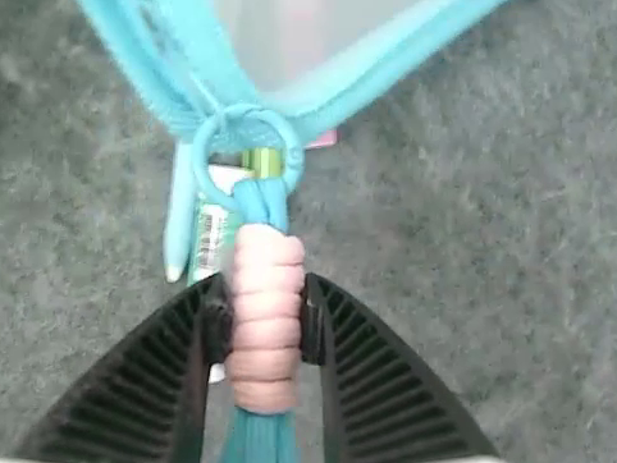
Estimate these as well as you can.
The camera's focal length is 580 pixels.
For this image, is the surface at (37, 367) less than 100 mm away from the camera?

No

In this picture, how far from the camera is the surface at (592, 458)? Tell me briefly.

Its depth is about 273 mm.

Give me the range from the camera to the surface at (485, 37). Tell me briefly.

239 mm.

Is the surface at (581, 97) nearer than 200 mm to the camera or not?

No

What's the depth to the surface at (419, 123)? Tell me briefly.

241 mm, roughly.

